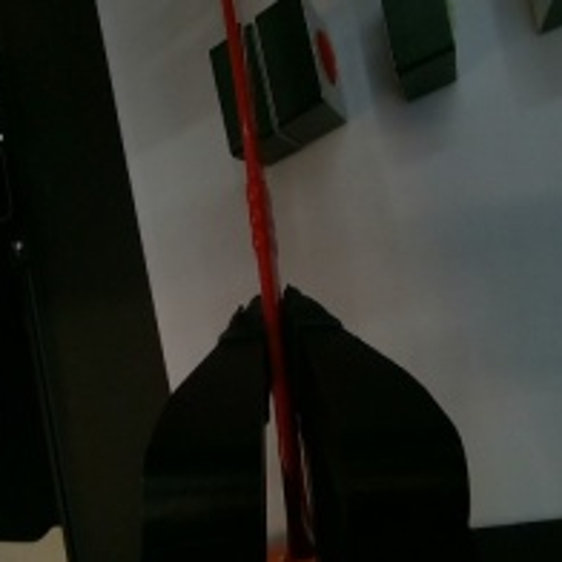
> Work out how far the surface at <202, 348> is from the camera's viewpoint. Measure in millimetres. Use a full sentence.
Along the camera's viewing axis, the surface at <202, 348> is 247 mm out.
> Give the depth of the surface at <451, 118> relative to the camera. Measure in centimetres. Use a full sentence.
From where the picture was taken, the surface at <451, 118> is about 19.5 cm away.
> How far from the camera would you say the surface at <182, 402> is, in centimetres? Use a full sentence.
The distance between the lens and the surface at <182, 402> is 8.3 cm.
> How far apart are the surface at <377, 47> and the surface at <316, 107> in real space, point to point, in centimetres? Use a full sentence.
A straight line from the surface at <377, 47> to the surface at <316, 107> would be 5.0 cm long.
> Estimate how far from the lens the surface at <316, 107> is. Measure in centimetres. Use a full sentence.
The surface at <316, 107> has a depth from the camera of 17.5 cm.
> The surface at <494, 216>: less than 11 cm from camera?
no
